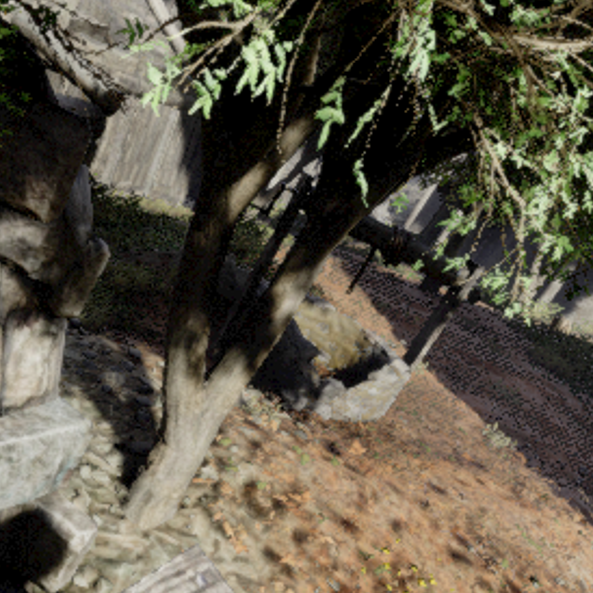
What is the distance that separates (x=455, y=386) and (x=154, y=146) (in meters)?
11.7

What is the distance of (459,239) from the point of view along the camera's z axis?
15.2 m

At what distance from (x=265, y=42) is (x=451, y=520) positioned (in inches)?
211

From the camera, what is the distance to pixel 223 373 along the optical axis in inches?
160

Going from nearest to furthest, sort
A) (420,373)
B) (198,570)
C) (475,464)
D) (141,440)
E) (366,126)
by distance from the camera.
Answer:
(198,570) < (366,126) < (141,440) < (475,464) < (420,373)

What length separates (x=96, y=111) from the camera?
1145 cm

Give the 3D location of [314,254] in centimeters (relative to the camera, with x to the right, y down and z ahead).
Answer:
(7, -21, 395)

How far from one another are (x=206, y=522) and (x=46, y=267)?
249cm

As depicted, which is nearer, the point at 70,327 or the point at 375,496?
the point at 375,496

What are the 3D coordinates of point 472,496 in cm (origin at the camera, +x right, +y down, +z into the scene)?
(155, 182, 636)

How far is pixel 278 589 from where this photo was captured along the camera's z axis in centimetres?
425

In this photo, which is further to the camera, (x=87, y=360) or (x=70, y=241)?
(x=87, y=360)

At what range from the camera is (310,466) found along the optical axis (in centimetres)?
528

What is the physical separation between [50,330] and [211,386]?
1322mm

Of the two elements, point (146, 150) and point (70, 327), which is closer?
point (70, 327)

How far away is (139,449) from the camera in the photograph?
4765mm

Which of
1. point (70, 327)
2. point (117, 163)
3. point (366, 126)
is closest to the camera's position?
point (366, 126)

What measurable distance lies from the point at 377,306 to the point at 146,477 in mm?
8604

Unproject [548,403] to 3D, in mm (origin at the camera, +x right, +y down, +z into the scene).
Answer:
(3850, 1750, 11487)

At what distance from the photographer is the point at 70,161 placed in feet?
7.79

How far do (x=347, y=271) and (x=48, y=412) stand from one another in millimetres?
11126

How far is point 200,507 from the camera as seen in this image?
14.8ft

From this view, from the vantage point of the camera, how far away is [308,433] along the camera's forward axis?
5663 mm
